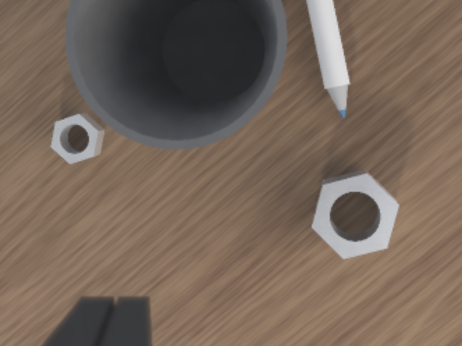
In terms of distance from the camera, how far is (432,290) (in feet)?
1.07

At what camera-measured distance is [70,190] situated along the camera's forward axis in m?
0.34

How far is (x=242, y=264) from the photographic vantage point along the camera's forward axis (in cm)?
33.5

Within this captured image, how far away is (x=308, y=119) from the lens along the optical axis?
32.4 centimetres

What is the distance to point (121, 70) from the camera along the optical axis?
278 mm

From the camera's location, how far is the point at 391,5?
1.031ft

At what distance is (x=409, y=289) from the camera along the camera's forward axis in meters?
0.33

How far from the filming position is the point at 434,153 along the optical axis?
1.047ft

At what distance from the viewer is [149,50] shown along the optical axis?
30.9cm
